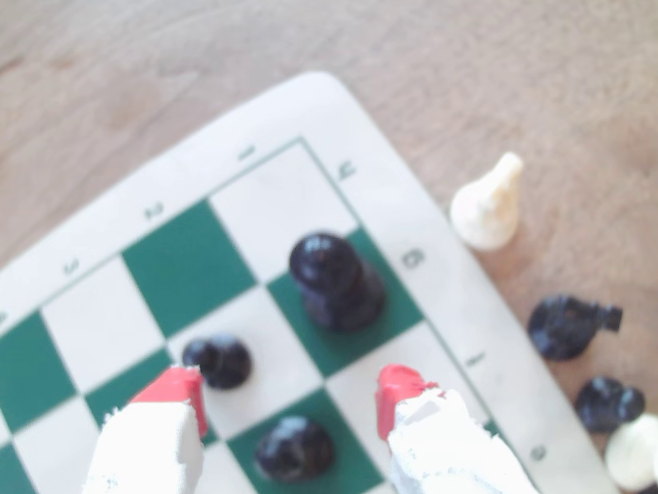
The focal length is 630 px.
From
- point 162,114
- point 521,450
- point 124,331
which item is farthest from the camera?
point 162,114

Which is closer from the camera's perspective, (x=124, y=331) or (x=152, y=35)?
(x=124, y=331)

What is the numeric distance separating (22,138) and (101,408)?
0.116m

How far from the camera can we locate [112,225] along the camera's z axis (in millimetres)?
208

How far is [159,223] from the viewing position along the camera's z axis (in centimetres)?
20.6

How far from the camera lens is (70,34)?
9.33 inches

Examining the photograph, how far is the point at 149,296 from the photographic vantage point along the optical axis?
0.654 feet

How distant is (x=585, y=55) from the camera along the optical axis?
206 mm

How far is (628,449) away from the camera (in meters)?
0.161

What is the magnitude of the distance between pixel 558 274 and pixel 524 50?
3.32 inches

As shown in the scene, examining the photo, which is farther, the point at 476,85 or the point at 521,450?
the point at 476,85

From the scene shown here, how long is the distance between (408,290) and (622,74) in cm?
11.8

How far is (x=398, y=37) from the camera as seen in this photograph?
216mm

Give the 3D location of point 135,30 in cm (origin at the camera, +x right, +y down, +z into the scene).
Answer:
(-7.9, -9.0, 23.2)

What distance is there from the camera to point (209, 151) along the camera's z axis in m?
0.211

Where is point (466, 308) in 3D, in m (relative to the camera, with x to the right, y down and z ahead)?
(0.042, 0.019, 0.187)

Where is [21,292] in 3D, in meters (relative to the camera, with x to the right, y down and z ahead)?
(-0.113, 0.016, 0.206)

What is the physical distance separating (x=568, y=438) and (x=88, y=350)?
16.0 centimetres

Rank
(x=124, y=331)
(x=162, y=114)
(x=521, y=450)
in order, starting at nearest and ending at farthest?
(x=521, y=450)
(x=124, y=331)
(x=162, y=114)

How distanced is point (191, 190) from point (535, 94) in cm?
12.5

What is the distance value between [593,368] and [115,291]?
15.9 centimetres

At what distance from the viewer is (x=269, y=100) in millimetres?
214

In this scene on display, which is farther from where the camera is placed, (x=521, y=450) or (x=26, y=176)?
(x=26, y=176)
